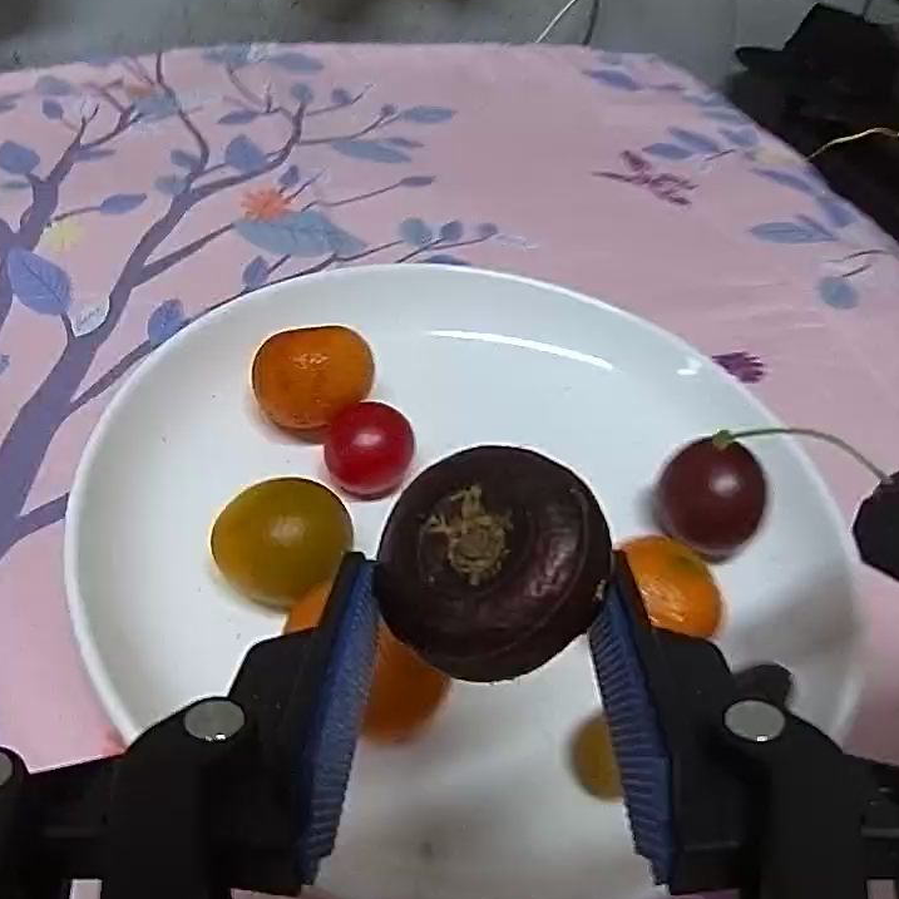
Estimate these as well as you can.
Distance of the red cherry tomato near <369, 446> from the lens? Approx. 25.1 centimeters.
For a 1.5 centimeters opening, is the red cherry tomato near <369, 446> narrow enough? No.
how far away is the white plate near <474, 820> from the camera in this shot Approx. 18.3 centimeters.
